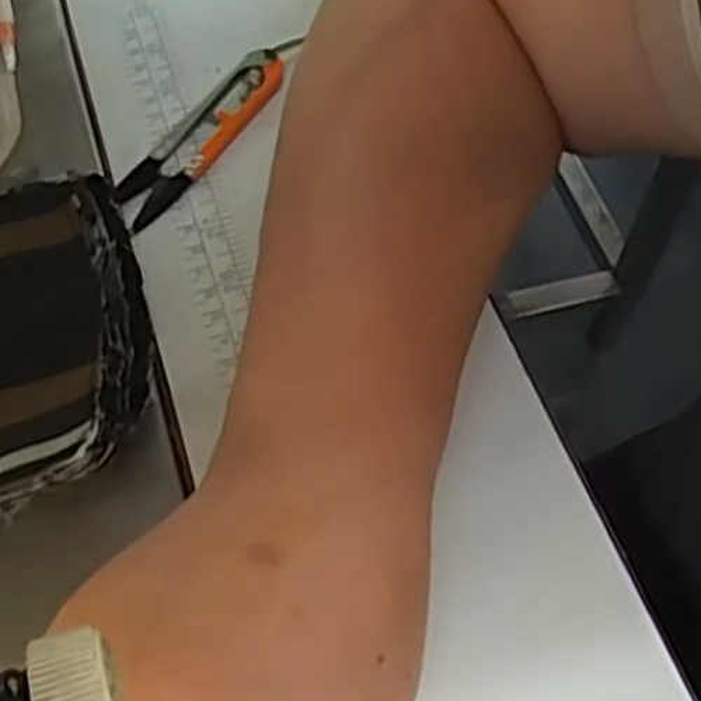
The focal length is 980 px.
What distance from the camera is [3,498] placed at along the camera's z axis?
0.983 feet

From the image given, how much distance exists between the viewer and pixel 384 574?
0.244 m

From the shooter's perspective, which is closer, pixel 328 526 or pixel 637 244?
pixel 328 526

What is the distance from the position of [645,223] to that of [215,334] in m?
0.822

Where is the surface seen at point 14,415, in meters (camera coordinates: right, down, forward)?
(-0.105, 0.020, 0.309)

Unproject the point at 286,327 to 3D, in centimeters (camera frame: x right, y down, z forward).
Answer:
(-1.8, -0.7, 28.3)

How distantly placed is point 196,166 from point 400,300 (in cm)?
13.1

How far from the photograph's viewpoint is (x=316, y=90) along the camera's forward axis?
0.322m

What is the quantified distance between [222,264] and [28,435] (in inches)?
3.66

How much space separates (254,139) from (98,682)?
26.6 cm

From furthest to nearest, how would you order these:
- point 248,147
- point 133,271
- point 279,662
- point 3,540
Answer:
point 248,147 → point 133,271 → point 3,540 → point 279,662

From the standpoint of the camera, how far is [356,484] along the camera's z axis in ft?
0.841

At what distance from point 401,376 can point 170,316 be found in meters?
0.106

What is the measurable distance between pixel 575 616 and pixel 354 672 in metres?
0.091

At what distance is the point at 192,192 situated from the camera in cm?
36.9

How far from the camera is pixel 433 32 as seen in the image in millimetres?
324

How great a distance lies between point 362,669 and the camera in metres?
0.232

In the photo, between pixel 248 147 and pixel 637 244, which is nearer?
pixel 248 147

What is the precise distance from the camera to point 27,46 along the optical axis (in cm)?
40.5

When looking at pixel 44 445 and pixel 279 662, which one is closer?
pixel 279 662

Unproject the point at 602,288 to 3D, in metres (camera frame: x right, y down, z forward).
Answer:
(0.279, -0.069, 1.088)

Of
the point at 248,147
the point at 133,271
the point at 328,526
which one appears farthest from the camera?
the point at 248,147

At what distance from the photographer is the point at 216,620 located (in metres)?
0.229
